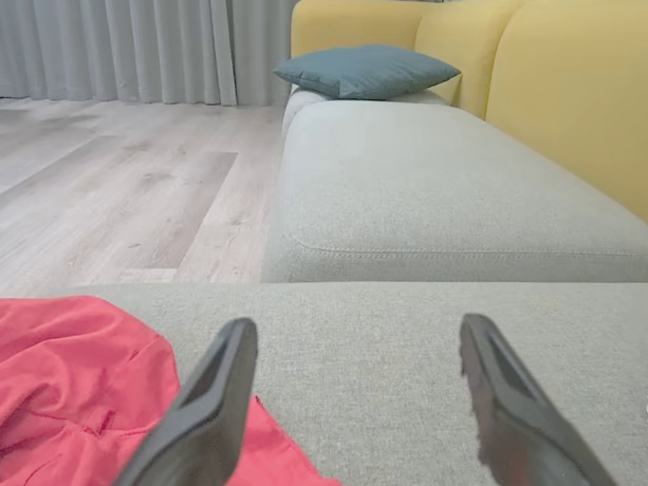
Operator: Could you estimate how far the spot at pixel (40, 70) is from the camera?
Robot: 142.0in
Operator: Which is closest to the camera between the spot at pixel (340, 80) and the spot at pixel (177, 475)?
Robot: The spot at pixel (177, 475)
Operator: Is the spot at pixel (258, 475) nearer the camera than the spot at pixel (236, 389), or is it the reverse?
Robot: The spot at pixel (236, 389)
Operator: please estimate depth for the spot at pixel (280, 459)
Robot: 10.1in
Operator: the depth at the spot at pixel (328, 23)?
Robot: 108.1in
